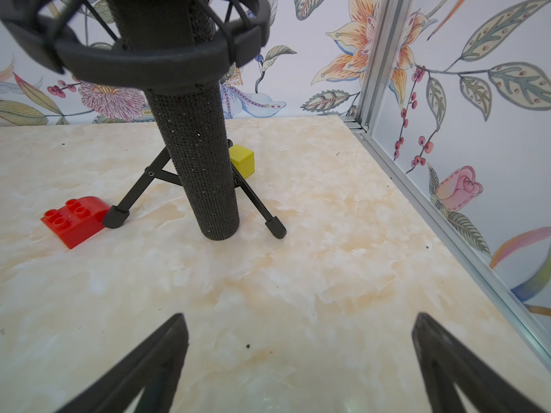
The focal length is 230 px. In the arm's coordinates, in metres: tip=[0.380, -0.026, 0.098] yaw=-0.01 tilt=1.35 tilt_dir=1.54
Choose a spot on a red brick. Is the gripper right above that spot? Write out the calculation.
Red brick: pixel (75, 219)
Going straight down, the gripper lands at: (290, 392)
Offset right in the image ≈ -0.202 m
Offset up in the image ≈ 0.108 m
Image right, in the arm's axes = (cos(yaw), sin(yaw)) = (cos(-0.01), sin(-0.01)) = (1.000, -0.010)
Image up, in the arm's axes = (-sin(yaw), cos(yaw)) = (0.010, 1.000)
Move = offset right × image right + offset up × image up = -0.202 × (1.000, -0.010) + 0.108 × (0.010, 1.000) = (-0.201, 0.110) m
Goal = tip + move = (0.380, -0.026) + (-0.201, 0.110) = (0.179, 0.084) m
Distance to move = √((-0.201)² + 0.110²) = 0.229 m
Lined up (within 0.02 m)? 0.229 ≥ 0.02, so no
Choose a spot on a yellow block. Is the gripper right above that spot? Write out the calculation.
Yellow block: pixel (242, 161)
Going straight down, the gripper lands at: (290, 392)
Offset right in the image ≈ -0.069 m
Offset up in the image ≈ 0.208 m
Image right, in the arm's axes = (cos(yaw), sin(yaw)) = (cos(-0.01), sin(-0.01)) = (1.000, -0.010)
Image up, in the arm's axes = (-sin(yaw), cos(yaw)) = (0.010, 1.000)
Move = offset right × image right + offset up × image up = -0.069 × (1.000, -0.010) + 0.208 × (0.010, 1.000) = (-0.067, 0.209) m
Goal = tip + move = (0.380, -0.026) + (-0.067, 0.209) = (0.313, 0.183) m
Distance to move = √((-0.067)² + 0.209²) = 0.219 m
Lined up (within 0.02 m)? 0.219 ≥ 0.02, so no
